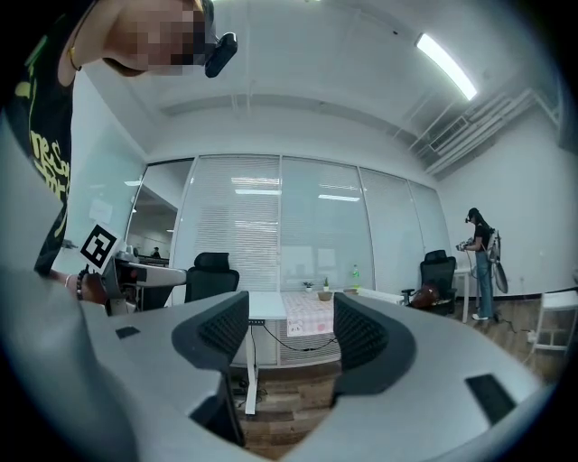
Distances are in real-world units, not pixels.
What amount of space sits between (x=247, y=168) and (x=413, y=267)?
8.555 ft

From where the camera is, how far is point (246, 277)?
1.21 metres

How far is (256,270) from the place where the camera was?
1.24 metres

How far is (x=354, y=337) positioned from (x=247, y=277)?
1293 millimetres

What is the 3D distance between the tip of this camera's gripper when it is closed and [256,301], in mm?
881

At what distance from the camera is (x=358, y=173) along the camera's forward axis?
1.73 m

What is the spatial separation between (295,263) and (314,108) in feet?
8.69

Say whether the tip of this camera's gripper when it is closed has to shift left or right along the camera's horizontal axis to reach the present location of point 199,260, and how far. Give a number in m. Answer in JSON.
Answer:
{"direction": "left", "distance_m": 0.799}

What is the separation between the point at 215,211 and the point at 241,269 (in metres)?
0.67

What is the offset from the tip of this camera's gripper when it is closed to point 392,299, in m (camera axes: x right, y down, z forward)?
(0.705, 0.428, 0.631)

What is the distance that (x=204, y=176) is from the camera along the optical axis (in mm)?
1411

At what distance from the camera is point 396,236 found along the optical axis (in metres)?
1.58

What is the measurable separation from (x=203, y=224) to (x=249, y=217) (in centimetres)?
49.4

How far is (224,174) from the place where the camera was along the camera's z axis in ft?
4.77

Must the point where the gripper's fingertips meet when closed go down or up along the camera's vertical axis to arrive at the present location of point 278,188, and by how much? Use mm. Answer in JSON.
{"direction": "up", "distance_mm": 517}

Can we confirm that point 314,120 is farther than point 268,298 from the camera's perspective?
Yes

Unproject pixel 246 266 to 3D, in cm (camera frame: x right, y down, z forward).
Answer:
(-42.0, 36.0, 123.4)

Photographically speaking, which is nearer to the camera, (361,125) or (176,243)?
(176,243)

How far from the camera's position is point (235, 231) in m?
1.30

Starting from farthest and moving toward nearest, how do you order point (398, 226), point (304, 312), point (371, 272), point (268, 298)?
point (398, 226), point (371, 272), point (268, 298), point (304, 312)

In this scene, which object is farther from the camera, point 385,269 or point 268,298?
point 385,269

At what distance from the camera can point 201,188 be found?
1.37 meters

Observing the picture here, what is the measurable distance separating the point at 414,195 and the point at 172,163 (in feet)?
12.75

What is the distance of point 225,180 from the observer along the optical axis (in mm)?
1436

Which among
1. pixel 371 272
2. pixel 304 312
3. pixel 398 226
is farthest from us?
pixel 398 226

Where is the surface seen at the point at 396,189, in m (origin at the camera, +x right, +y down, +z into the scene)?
(1.720, -0.644, 1.815)

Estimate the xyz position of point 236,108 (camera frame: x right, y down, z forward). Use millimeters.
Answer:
(-841, -1874, 1619)
